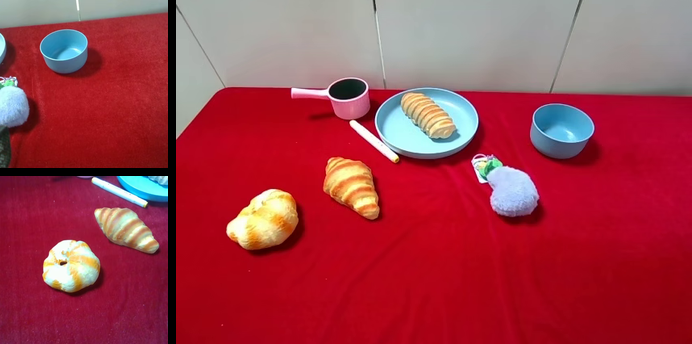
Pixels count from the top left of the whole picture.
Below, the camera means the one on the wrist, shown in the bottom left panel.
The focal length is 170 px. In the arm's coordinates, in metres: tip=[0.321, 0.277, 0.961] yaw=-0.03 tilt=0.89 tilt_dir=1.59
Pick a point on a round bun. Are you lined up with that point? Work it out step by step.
Round bun: pixel (71, 265)
Spot straight below the gripper: (80, 340)
Error right in the image ≈ -0.015 m
Error up in the image ≈ 0.117 m
Image right, in the arm's axes = (cos(yaw), sin(yaw)) = (cos(-0.03), sin(-0.03)) = (1.000, -0.030)
Image up, in the arm's axes = (-sin(yaw), cos(yaw)) = (0.030, 1.000)
Move = error right × image right + error up × image up = -0.015 × (1.000, -0.030) + 0.117 × (0.030, 1.000) = (-0.011, 0.117) m
Target = tip + move = (0.321, 0.277) + (-0.011, 0.117) = (0.310, 0.394) m
Distance to move = √((-0.011)² + 0.117²) = 0.118 m
Lined up (within 0.02 m)? 0.118 ≥ 0.02, so no
